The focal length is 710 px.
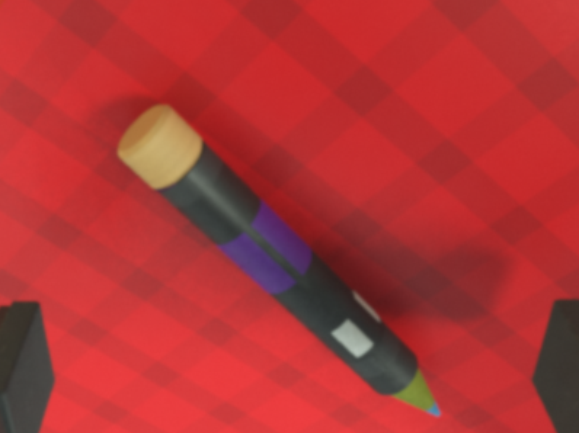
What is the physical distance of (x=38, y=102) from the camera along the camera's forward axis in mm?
139

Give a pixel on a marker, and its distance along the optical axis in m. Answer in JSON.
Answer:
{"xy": [271, 253], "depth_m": 0.147}

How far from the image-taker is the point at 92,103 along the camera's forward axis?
0.457 feet

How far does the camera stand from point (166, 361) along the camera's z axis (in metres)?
0.188

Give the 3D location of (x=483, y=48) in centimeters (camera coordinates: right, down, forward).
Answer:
(3.5, -3.0, 13.3)

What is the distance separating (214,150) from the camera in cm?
14.6

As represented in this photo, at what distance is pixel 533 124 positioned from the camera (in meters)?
0.143

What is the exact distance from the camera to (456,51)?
5.24 inches

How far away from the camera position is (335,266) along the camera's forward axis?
166 mm

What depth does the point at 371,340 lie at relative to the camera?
0.164 meters

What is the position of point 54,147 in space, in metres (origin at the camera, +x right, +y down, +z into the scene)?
(-0.049, -0.015, 0.146)
